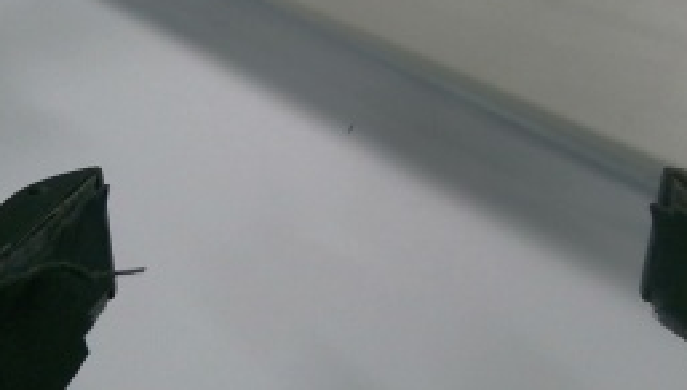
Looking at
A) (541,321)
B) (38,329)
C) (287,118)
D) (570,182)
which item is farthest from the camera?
(287,118)

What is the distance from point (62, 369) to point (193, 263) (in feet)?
0.462

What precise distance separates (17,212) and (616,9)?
0.255m

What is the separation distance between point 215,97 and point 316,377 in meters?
0.140

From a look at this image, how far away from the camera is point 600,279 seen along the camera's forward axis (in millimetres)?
197

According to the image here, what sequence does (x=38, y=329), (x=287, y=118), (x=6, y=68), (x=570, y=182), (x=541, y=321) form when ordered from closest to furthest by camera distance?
(x=38, y=329)
(x=541, y=321)
(x=570, y=182)
(x=287, y=118)
(x=6, y=68)

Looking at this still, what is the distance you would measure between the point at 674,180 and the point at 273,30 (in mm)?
236

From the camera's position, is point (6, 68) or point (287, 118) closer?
point (287, 118)

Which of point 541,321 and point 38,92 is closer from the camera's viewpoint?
point 541,321

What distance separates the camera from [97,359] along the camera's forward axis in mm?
198

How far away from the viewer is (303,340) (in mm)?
194

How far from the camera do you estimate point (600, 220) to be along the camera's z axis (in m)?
0.209

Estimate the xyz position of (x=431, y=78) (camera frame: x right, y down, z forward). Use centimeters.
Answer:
(3.8, -5.1, 25.1)

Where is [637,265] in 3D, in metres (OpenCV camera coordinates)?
(0.098, 0.023, 0.199)

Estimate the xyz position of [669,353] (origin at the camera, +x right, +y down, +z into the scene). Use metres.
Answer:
(0.099, 0.048, 0.182)

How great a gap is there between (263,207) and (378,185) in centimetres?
4.6

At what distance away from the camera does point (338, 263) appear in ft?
0.687

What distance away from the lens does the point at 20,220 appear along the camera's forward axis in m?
0.072

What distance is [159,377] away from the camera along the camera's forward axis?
19.2 centimetres

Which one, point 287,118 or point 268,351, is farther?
point 287,118

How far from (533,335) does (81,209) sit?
0.151m

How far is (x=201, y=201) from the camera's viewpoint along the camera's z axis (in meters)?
0.232

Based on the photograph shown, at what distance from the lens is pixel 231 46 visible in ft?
0.941
